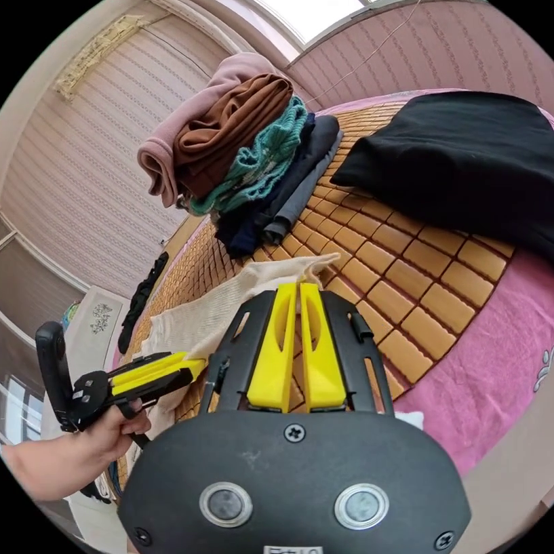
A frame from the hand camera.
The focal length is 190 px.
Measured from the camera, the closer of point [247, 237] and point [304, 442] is point [304, 442].
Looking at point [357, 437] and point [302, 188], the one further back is point [302, 188].
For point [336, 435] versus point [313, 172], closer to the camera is point [336, 435].
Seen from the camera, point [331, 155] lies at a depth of 12 inches.
